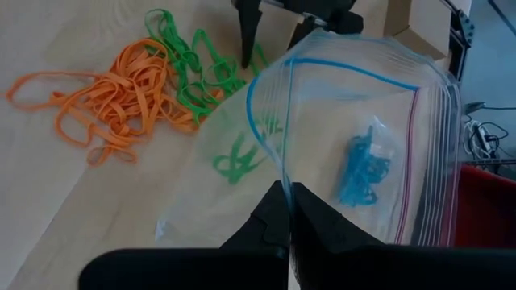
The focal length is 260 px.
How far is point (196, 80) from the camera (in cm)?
30.6
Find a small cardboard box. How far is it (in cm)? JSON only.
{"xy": [418, 18], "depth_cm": 43.6}
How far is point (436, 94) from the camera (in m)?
0.521
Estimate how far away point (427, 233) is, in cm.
44.9
